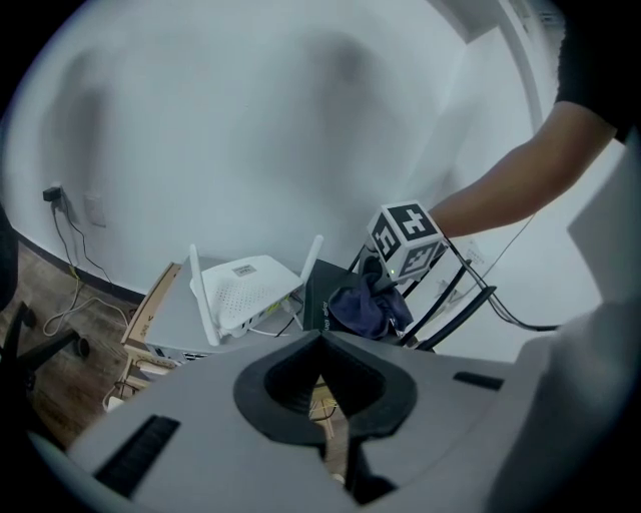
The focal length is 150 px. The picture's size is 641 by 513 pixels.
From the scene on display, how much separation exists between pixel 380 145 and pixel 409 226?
28.6 centimetres

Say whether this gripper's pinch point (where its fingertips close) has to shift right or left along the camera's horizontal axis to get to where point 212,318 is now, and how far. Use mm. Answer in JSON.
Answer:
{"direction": "left", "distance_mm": 144}

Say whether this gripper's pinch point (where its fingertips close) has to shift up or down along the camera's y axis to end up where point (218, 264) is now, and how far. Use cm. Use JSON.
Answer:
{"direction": "up", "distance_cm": 3.8}

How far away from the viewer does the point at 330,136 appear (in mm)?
279

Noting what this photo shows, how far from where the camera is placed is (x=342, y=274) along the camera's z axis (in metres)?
0.378

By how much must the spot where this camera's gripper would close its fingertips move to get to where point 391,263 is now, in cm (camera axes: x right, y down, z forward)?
(8.5, -4.5, 7.8)

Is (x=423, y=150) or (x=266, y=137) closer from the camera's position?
(x=266, y=137)

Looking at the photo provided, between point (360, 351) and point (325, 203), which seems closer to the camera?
point (360, 351)

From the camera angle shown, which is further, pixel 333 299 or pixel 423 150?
pixel 423 150

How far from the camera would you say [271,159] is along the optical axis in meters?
0.279

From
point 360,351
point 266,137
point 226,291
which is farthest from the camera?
point 266,137

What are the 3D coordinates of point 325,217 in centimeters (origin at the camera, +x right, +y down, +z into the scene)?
(1.2, -10.2, 38.8)

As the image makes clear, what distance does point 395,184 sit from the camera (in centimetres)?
38.3

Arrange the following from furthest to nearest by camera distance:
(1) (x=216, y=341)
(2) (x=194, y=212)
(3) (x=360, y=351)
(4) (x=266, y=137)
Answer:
(2) (x=194, y=212)
(4) (x=266, y=137)
(1) (x=216, y=341)
(3) (x=360, y=351)

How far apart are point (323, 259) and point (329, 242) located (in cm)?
5.5

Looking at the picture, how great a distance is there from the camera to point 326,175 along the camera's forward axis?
0.328m

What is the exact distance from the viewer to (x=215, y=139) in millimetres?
222

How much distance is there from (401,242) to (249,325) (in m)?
0.225

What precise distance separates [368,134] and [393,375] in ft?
1.385

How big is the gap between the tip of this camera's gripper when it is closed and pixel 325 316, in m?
0.123

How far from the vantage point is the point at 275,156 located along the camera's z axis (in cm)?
27.8

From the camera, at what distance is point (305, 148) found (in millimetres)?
284

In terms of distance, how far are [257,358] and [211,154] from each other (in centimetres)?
36.7

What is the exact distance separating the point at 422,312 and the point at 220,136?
0.968 metres

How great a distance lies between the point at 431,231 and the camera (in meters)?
0.159

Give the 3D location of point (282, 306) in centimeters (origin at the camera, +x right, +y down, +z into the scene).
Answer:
(-6.4, 8.3, 24.5)

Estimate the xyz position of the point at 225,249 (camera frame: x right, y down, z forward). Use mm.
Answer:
(-249, -18, 360)
